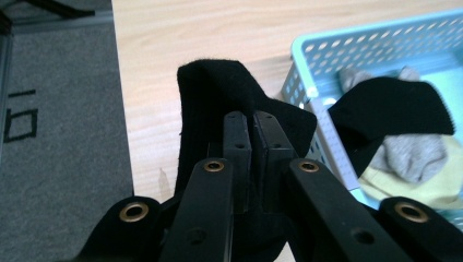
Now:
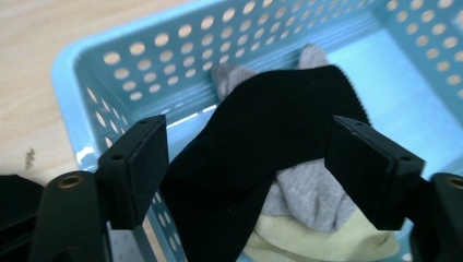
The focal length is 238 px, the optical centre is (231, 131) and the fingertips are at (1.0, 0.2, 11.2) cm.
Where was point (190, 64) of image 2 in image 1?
[333, 64]
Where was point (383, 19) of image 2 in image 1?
[461, 60]
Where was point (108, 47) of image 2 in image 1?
[313, 41]
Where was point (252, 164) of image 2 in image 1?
[373, 126]
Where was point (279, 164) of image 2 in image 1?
[389, 131]
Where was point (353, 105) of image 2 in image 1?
[439, 107]
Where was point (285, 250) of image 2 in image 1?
[382, 190]
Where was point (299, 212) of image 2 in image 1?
[397, 165]
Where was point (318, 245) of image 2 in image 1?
[405, 192]
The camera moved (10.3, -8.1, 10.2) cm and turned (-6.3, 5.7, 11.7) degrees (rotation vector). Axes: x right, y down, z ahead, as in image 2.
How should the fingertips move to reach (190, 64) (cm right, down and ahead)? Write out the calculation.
Same point in image 1: (333, 64)
Lens distortion: small
Corrected for the turn = (333, 64) rotated by (6.3, -5.7, -11.7) degrees = (292, 20)
Shift in x = 292 - 190 = 102 px
Pixels from centre = 292 - 231 = 61 px
Depth = (focal length × move right - pixels from centre × move ahead) / shift = (238 × 10.3 - 61 × 10.2) / 102 = (2451.4 - 622.2) / 102 = 1829.2 / 102 = 17.9 cm
Right of the camera = (x - centre x) × depth / focal length = (190 - 231) × 17.9 / 238 = -3.1 cm
Down from the camera = (y - centre y) × depth / focal length = (64 - 131) × 17.9 / 238 = -5.0 cm
Offset = (right, down, depth) - fingertips = (-3.1, -5.0, 17.9) - (1.0, 0.2, 11.2) = (-4.1, -5.2, 6.7) cm
Between the fingers? no
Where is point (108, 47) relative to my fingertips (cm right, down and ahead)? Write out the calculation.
Same point in image 1: (313, 41)
Lens distortion: small
Corrected for the turn = (313, 41) rotated by (6.3, -5.7, -11.7) degrees = (268, 0)
Shift in x = 268 - 108 = 160 px
Pixels from centre = 268 - 231 = 37 px
Depth = (focal length × move right - pixels from centre × move ahead) / shift = (238 × 10.3 - 37 × 10.2) / 160 = (2451.4 - 377.4) / 160 = 2074 / 160 = 13.0 cm
Right of the camera = (x - centre x) × depth / focal length = (108 - 231) × 13.0 / 238 = -6.7 cm
Down from the camera = (y - centre y) × depth / focal length = (47 - 131) × 13.0 / 238 = -4.6 cm
Offset = (right, down, depth) - fingertips = (-6.7, -4.6, 13.0) - (1.0, 0.2, 11.2) = (-7.7, -4.8, 1.8) cm
Between the fingers? no
